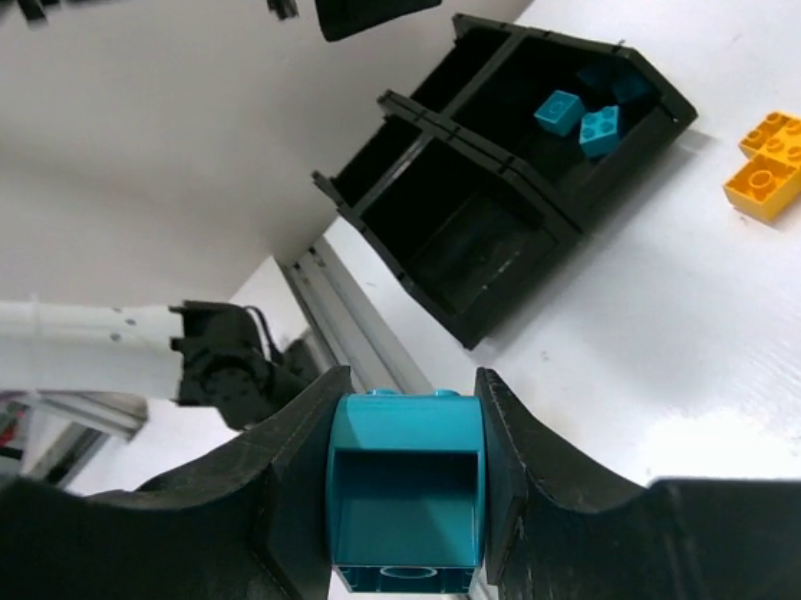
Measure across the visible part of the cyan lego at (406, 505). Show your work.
Actual size ≈ 4.3 cm
Edges: (406, 395), (406, 592)
Size in pixels = 592 - 395 = 197 px
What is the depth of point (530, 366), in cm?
41.8
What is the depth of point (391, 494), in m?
0.111
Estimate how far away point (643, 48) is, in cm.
51.8
